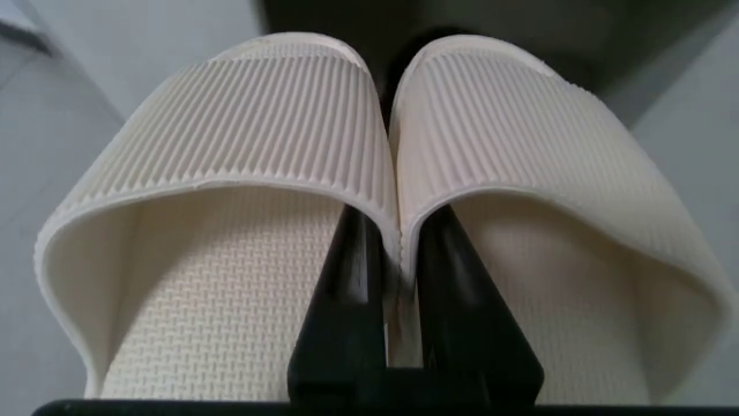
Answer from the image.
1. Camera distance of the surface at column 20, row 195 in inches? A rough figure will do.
35 inches
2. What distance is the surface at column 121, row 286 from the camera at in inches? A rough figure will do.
5 inches
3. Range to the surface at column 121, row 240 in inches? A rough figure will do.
5 inches
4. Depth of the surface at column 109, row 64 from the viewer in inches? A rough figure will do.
16 inches
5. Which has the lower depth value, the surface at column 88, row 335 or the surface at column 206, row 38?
the surface at column 88, row 335
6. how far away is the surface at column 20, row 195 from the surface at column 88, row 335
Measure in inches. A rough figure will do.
42 inches
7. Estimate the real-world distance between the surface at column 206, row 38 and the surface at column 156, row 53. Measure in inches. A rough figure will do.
3 inches
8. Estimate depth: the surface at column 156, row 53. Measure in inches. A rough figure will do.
14 inches
